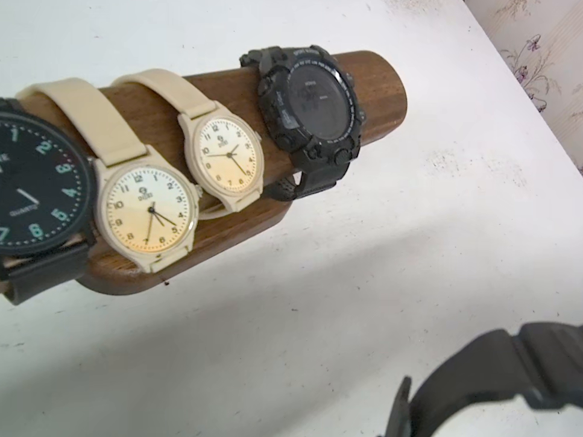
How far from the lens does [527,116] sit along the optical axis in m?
0.511

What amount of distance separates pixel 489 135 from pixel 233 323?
36.7cm

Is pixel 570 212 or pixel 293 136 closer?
pixel 293 136

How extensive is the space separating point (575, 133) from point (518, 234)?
1.059ft

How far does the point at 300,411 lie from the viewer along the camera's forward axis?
218mm

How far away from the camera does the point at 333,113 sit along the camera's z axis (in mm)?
200

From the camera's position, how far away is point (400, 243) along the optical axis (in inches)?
12.07

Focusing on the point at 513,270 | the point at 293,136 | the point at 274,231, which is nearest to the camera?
the point at 293,136

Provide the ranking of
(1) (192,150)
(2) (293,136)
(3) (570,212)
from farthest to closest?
(3) (570,212) → (2) (293,136) → (1) (192,150)

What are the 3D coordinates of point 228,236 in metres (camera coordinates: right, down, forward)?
(-0.026, 0.008, 0.195)

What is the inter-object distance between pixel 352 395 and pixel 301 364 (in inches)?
1.40

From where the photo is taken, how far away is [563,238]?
15.78 inches

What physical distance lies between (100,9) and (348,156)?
0.209 m

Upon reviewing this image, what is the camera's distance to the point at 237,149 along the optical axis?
0.176 meters

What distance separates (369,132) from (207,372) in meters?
0.148

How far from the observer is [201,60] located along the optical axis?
32.6 cm

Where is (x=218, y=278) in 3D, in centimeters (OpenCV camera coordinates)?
(-3.8, 3.2, 24.3)

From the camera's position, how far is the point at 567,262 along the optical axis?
0.383 m

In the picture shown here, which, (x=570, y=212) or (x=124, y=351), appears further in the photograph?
(x=570, y=212)

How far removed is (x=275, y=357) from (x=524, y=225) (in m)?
0.303

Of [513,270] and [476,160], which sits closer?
[513,270]

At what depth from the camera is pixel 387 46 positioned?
44.8 centimetres

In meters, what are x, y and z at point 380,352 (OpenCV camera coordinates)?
(0.057, 0.081, 0.252)
